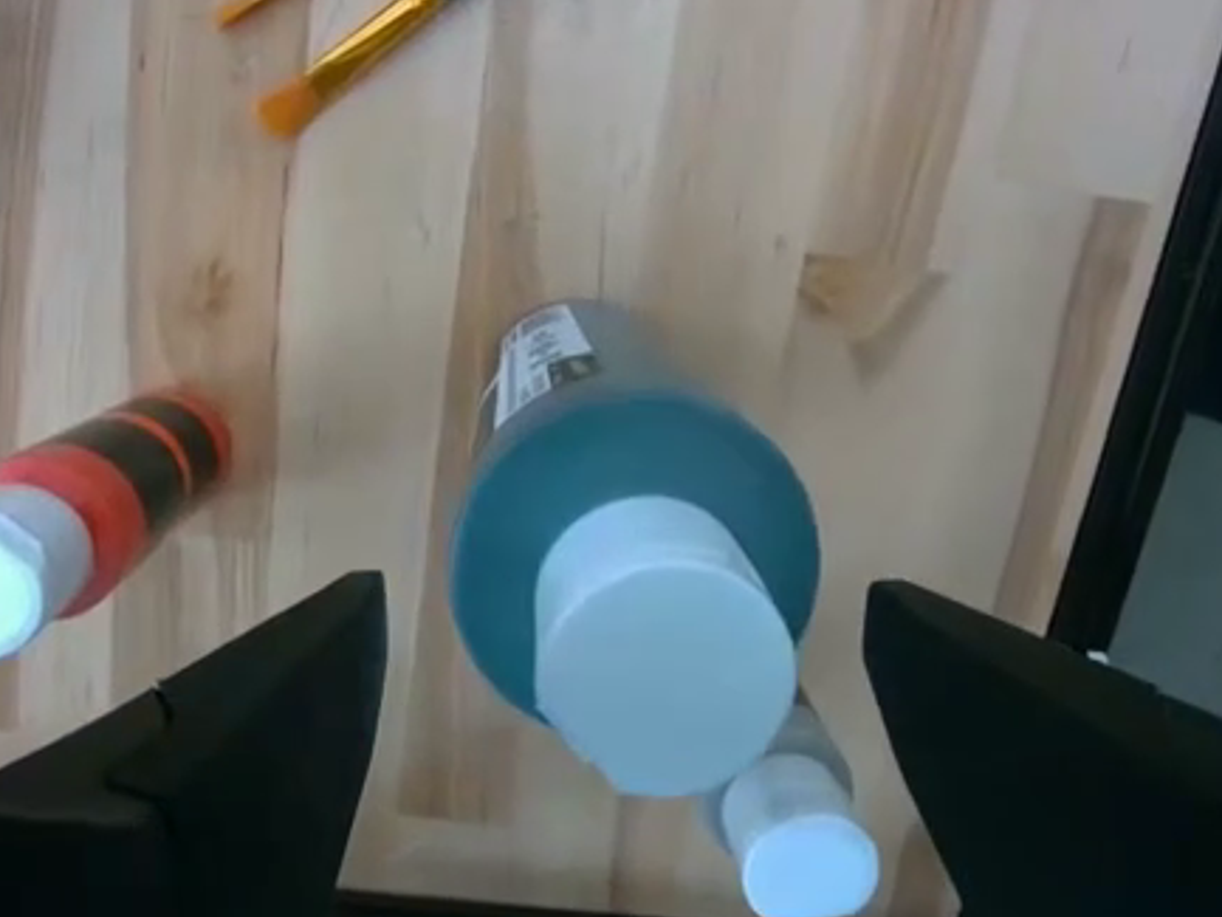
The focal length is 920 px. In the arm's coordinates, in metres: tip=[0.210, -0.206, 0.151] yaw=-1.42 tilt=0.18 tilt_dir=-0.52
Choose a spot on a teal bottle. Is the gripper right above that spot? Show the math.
Teal bottle: pixel (630, 560)
Spot straight below the gripper: (631, 613)
Gap right in the picture ~ -0.002 m
Gap up in the picture ~ 0.009 m
Picture right, in the arm's axes = (cos(yaw), sin(yaw)) = (cos(-1.42), sin(-1.42)) = (0.150, -0.989)
Picture up, in the arm's axes = (-sin(yaw), cos(yaw)) = (0.989, 0.150)
Move = gap right * picture right + gap up * picture up = -0.002 * (0.150, -0.989) + 0.009 * (0.989, 0.150) = (0.009, 0.003) m
New position = tip + move = (0.210, -0.206) + (0.009, 0.003) = (0.219, -0.203) m
Length of the move = sqrt(0.009**2 + 0.003**2) = 0.009 m
Lined up (within 0.02 m)? 0.009 < 0.02, so yes
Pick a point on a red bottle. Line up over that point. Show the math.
Red bottle: pixel (60, 514)
Spot straight below the gripper: (631, 613)
Gap right in the picture ~ -0.093 m
Gap up in the picture ~ -0.003 m
Picture right, in the arm's axes = (cos(yaw), sin(yaw)) = (cos(-1.42), sin(-1.42)) = (0.150, -0.989)
Picture up, in the arm's axes = (-sin(yaw), cos(yaw)) = (0.989, 0.150)
Move = gap right * picture right + gap up * picture up = -0.093 * (0.150, -0.989) + (-0.003) * (0.989, 0.150) = (-0.017, 0.092) m
New position = tip + move = (0.210, -0.206) + (-0.017, 0.092) = (0.193, -0.114) m
Length of the move = sqrt((-0.017)**2 + 0.092**2) = 0.094 m
Lined up to begin with (within 0.02 m)? 0.094 >= 0.02, so no
